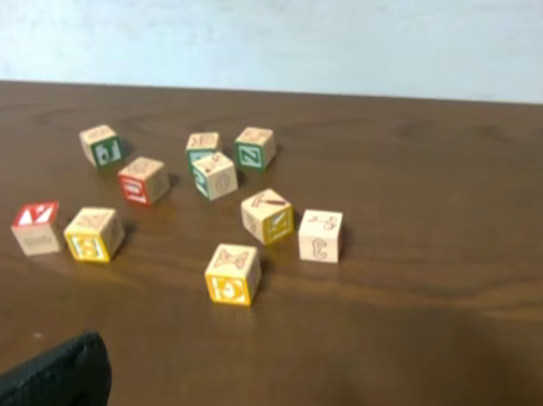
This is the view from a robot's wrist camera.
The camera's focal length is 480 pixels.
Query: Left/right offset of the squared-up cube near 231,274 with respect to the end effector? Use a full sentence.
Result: The lateral offset of the squared-up cube near 231,274 from the gripper fingertips is 73 millimetres left.
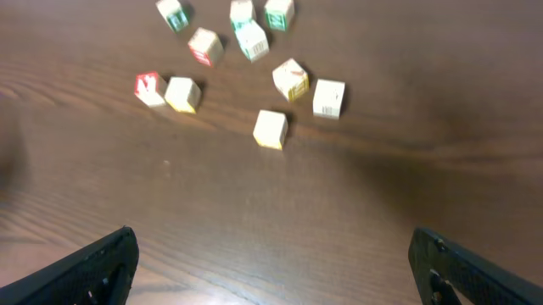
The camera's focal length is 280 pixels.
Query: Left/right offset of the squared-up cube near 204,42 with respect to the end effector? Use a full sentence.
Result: The lateral offset of the squared-up cube near 204,42 from the gripper fingertips is 85 millimetres left.
